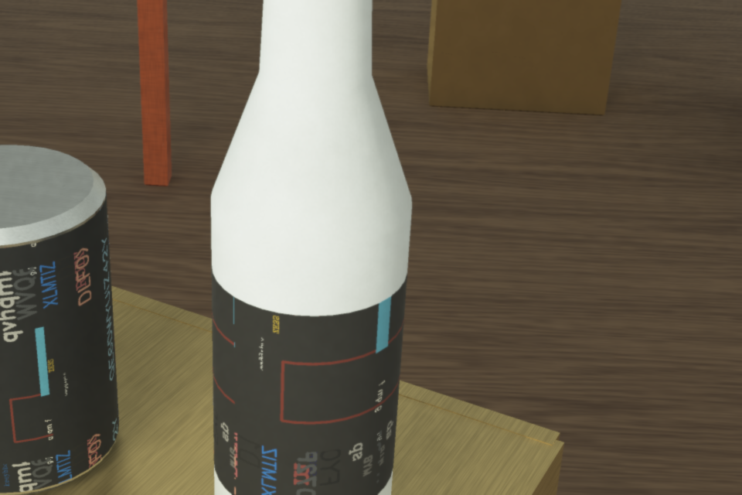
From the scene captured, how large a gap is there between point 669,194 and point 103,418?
2.33m

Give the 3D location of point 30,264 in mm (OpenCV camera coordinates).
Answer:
(-112, 5, 420)

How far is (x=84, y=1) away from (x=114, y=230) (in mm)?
1370

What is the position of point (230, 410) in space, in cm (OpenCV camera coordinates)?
(-4.3, 5.0, 39.7)

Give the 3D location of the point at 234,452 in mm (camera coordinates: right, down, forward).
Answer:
(-43, 64, 403)

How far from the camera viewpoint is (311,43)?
34.4 cm

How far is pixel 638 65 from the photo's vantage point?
3.35 meters

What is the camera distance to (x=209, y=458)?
0.49m

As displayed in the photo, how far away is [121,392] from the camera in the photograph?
0.53 meters

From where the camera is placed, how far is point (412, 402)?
53.0cm

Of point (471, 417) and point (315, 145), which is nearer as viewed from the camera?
point (315, 145)

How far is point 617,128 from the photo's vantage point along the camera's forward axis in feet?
9.75

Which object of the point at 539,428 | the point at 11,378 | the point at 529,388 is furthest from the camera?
the point at 529,388

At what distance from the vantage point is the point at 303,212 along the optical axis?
35.6cm

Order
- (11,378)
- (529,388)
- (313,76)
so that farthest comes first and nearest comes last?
(529,388), (11,378), (313,76)

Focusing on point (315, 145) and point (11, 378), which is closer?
point (315, 145)

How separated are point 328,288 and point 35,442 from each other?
0.493 ft

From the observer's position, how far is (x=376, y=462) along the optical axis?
408 mm

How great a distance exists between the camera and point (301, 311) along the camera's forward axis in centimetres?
36.7

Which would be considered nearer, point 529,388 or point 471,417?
point 471,417

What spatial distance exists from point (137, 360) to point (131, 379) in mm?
14

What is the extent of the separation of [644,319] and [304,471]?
6.256ft

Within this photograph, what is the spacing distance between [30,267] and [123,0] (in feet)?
10.87
